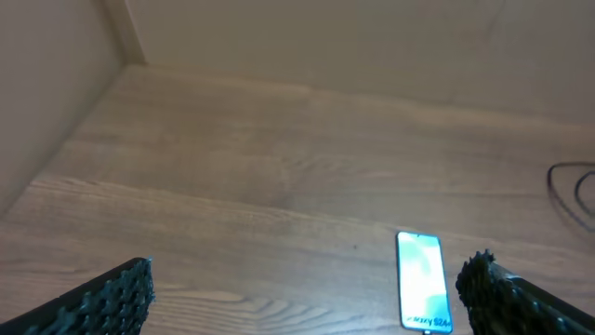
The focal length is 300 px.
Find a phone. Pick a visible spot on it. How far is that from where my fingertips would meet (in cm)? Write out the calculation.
Where the fingertips would meet: pixel (295, 275), depth ~ 9.5 cm
Phone: pixel (426, 316), depth ~ 46.1 cm
Ahead = object depth - fingertip depth = 46.1 - 9.5 = 36.6 cm
Right of the fingertips ~ 19.8 cm
Down from the fingertips ~ 19.5 cm
Distance = sqrt(ahead**2 + right**2 + down**2) = sqrt(36.6**2 + 19.8**2 + 19.5**2) = 46.0 cm
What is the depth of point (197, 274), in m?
0.49
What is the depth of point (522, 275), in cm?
51.1
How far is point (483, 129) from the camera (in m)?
0.73
